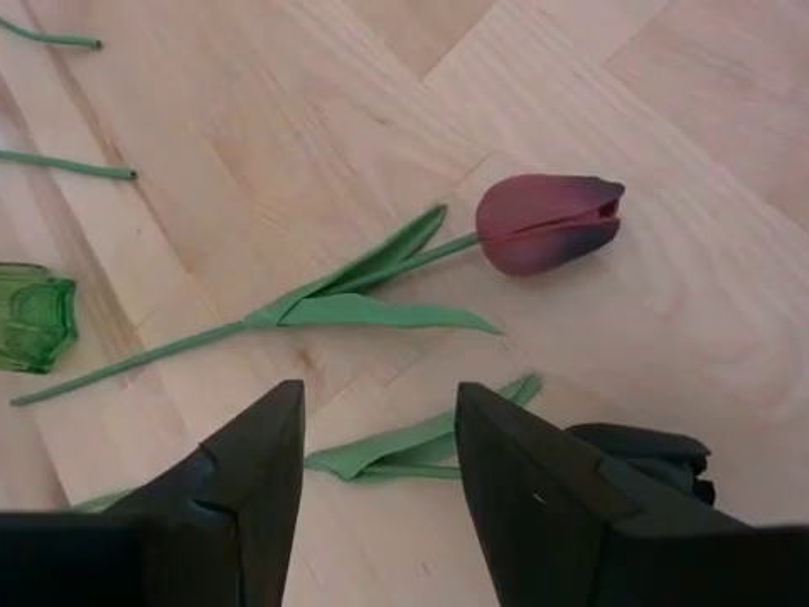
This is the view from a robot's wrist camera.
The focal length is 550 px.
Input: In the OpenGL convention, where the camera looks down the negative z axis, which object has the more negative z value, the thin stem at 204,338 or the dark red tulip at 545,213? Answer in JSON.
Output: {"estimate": "the thin stem"}
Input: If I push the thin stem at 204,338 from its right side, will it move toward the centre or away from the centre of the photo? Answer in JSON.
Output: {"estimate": "away from the centre"}
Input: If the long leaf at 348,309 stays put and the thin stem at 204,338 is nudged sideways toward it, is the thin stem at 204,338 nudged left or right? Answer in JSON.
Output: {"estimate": "right"}
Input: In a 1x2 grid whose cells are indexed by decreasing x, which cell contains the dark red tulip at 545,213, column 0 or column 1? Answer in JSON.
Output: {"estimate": "column 0"}
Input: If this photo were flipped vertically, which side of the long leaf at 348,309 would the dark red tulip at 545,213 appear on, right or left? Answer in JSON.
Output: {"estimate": "right"}
